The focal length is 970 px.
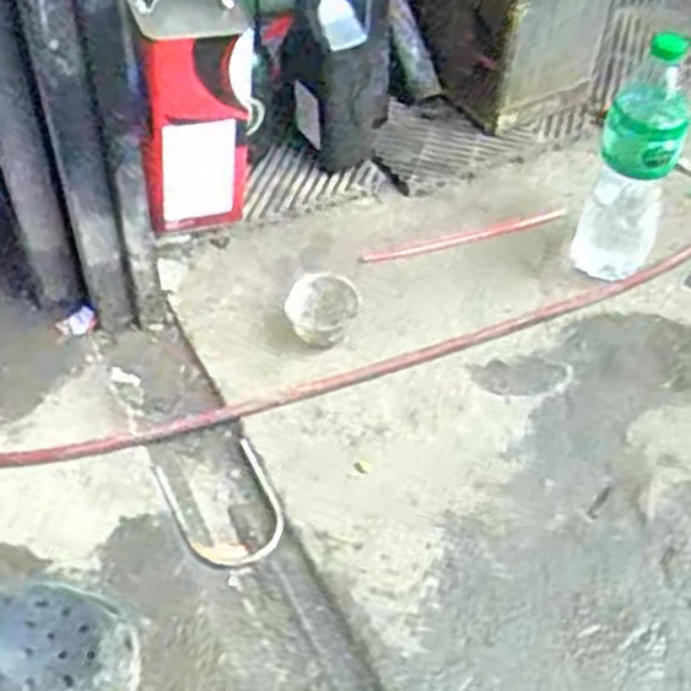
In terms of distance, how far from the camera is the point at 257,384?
94.9cm

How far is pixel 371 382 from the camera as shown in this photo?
937 millimetres

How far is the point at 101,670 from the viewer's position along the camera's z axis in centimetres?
70.0

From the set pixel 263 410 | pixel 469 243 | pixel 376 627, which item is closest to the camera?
pixel 376 627

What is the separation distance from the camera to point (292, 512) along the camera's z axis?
33.31 inches

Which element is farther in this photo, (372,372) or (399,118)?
(399,118)

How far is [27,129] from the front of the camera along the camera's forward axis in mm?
851

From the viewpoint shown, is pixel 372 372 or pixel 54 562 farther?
pixel 372 372

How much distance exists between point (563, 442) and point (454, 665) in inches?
9.34

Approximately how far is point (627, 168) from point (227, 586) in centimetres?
52.8

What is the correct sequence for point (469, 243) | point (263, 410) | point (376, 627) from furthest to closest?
point (469, 243) → point (263, 410) → point (376, 627)

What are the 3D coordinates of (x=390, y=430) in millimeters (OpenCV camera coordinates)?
(43, 79, 908)

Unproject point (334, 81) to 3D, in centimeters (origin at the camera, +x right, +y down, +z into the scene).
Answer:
(-1.2, -28.4, 105.1)

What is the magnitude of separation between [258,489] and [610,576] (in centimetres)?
31.2

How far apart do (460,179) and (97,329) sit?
1.449ft

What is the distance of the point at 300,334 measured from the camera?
3.172 feet

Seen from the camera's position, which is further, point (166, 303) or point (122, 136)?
point (166, 303)

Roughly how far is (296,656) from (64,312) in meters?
0.44

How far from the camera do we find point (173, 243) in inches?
41.24

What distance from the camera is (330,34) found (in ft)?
3.34

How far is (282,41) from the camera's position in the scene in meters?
1.05

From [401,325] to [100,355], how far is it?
30.5 centimetres

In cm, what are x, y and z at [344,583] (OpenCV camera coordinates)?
(-0.1, 19.7, 80.0)
